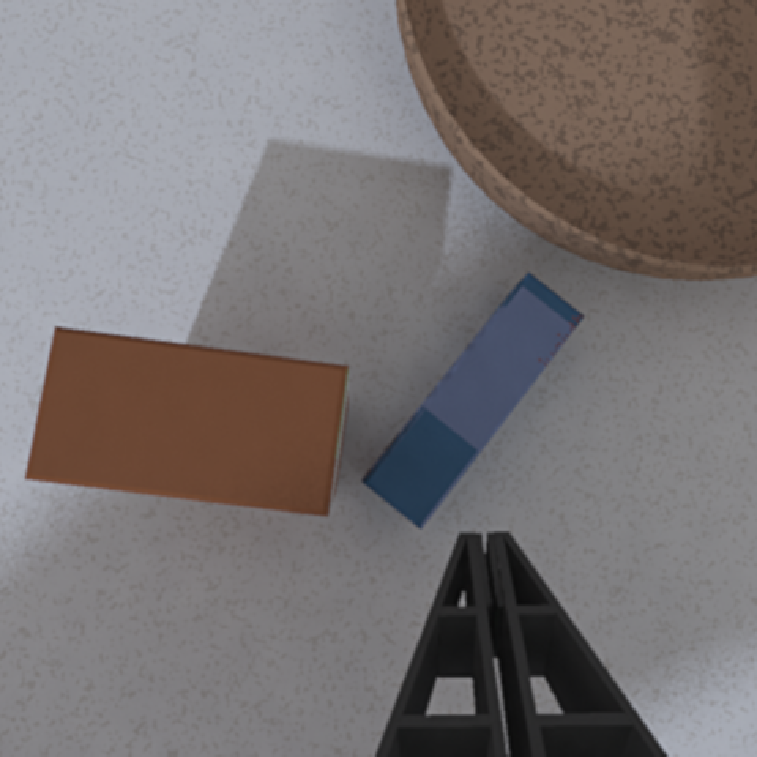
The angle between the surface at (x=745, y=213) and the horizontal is 0°.
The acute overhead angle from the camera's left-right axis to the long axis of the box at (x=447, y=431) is 51°.
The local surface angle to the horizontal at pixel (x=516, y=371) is 0°.
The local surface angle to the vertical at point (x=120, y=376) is 90°.
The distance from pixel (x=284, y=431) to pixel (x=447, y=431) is 54 millimetres.
